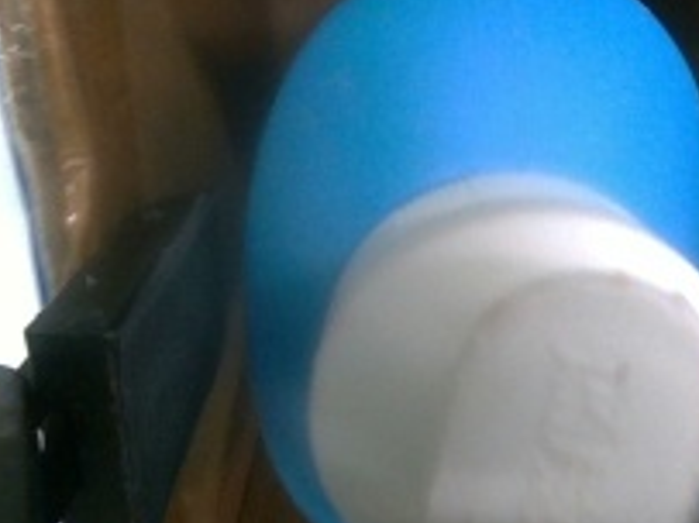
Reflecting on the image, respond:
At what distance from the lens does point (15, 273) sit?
0.271m

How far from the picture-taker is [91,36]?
0.088 meters

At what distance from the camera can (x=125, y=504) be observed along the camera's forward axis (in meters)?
0.073

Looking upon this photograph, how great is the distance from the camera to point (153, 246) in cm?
8.1

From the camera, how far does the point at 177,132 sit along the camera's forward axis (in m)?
0.108

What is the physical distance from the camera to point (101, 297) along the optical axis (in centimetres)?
7.1

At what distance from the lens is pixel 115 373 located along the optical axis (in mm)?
68

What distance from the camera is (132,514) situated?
0.074 m

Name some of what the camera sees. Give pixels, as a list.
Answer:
- white cap (497, 325)

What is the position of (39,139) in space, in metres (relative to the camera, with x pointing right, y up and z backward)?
(-0.033, 0.013, -0.080)
